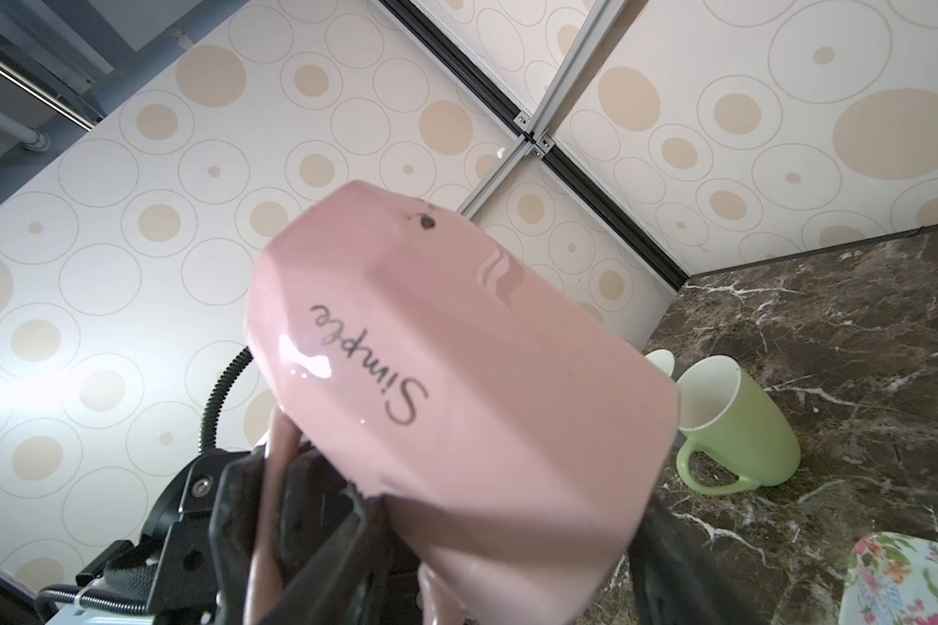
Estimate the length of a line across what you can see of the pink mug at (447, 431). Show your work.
True size ≈ 10.3 cm
Endpoints: (253, 280), (615, 563)
Size in pixels = √((615 − 253)² + (563 − 280)²) = 459 px
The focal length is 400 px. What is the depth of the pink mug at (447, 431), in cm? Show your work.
Distance from the camera = focal length × true size / size in pixels = 400 × 10.3 / 459 = 9.0 cm
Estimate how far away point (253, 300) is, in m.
0.103
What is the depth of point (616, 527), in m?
0.077
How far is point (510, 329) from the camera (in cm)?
9.1
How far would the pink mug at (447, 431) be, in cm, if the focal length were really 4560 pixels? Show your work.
Distance from the camera = focal length × true size / size in pixels = 4560 × 10.3 / 459 = 102.3 cm
